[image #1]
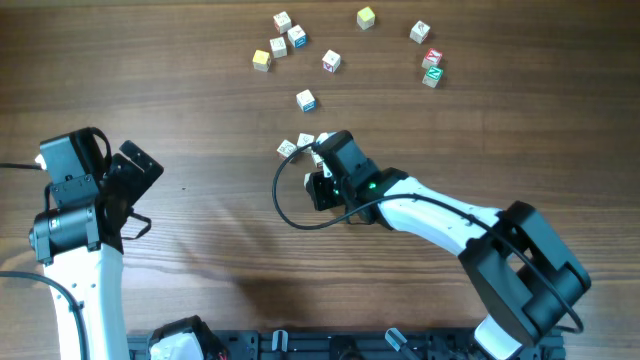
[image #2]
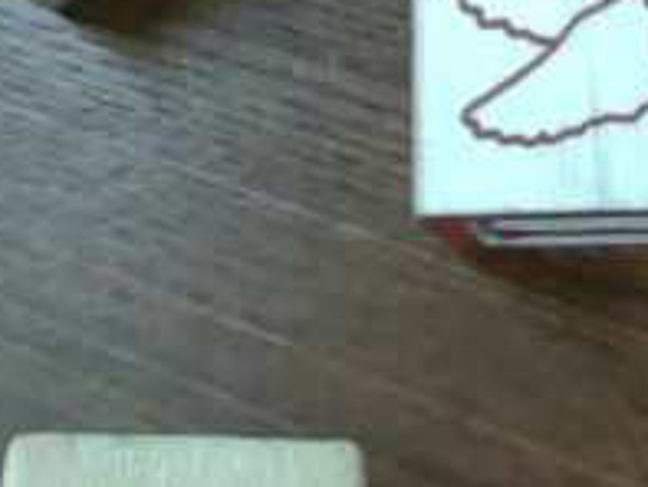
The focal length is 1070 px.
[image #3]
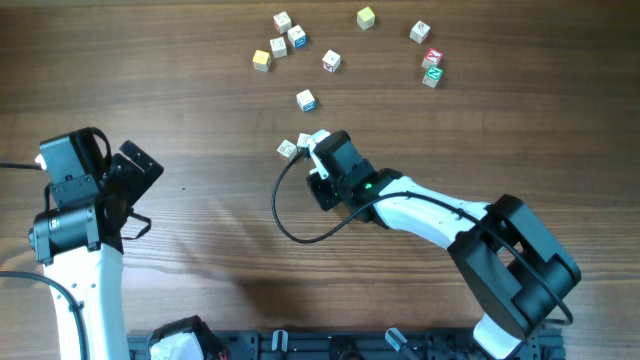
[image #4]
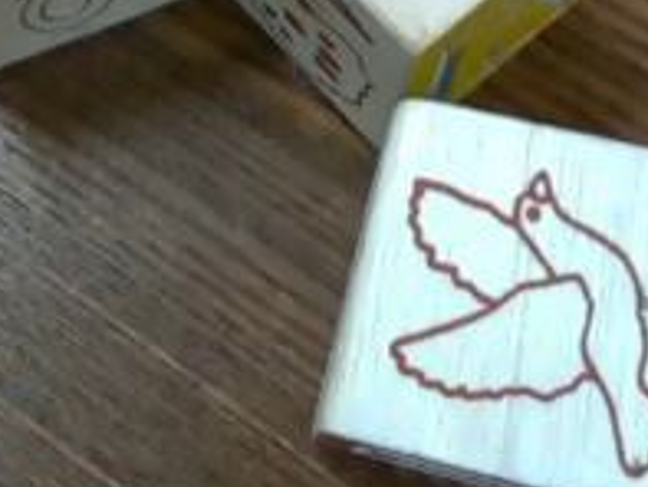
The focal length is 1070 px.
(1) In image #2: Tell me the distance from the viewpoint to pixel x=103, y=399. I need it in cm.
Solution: 12.9 cm
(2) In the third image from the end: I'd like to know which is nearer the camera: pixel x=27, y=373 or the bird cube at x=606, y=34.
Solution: the bird cube at x=606, y=34
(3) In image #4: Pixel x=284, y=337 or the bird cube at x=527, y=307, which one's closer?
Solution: the bird cube at x=527, y=307
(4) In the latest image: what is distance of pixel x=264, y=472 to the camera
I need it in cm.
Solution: 11.7 cm
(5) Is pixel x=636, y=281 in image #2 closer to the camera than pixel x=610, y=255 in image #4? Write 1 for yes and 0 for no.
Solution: 0
